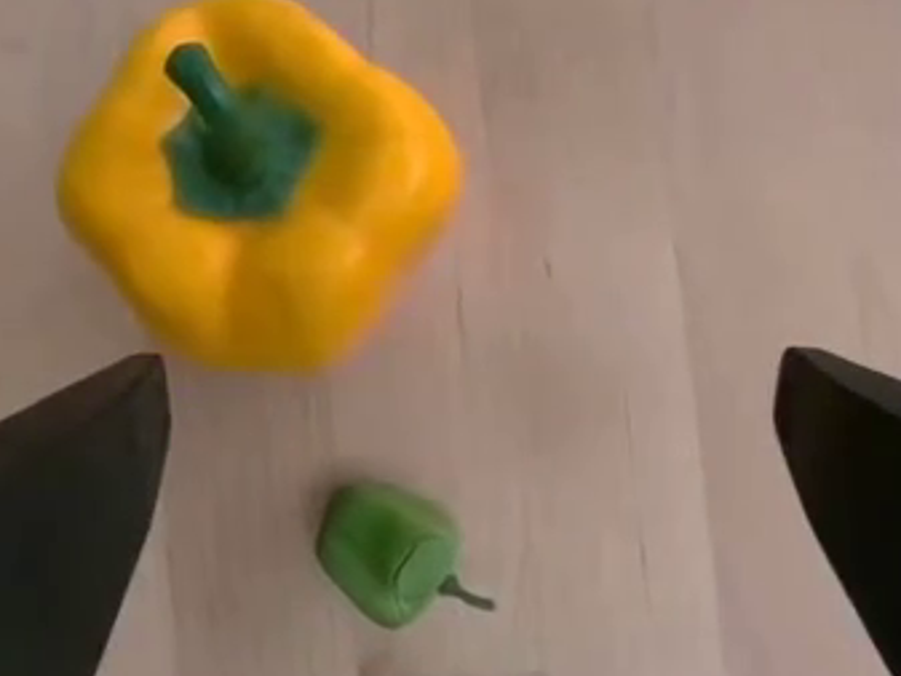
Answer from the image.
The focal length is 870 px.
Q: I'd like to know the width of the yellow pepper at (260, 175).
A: 6.4 cm
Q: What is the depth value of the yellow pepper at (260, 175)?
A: 15.3 cm
